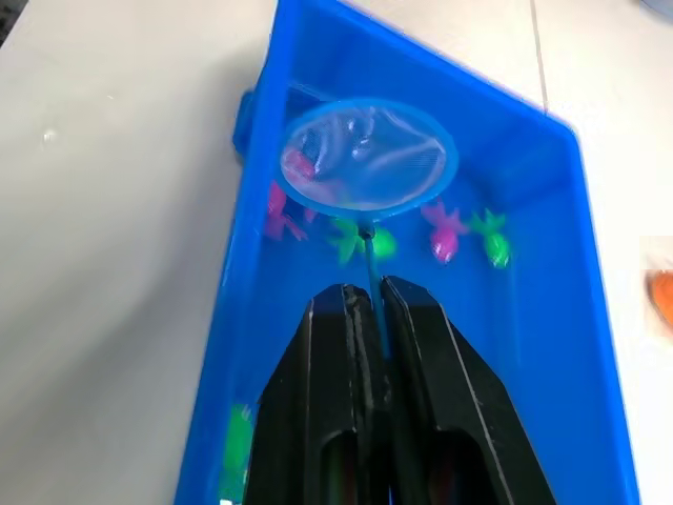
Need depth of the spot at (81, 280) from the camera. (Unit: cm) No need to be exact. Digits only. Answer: 16
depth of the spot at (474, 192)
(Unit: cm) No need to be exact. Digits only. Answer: 27
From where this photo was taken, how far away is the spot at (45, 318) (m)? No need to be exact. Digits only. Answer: 0.16
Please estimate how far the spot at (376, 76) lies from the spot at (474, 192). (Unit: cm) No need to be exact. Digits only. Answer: 10
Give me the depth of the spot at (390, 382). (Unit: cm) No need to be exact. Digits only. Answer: 7
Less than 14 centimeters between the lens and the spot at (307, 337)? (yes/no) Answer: Yes.
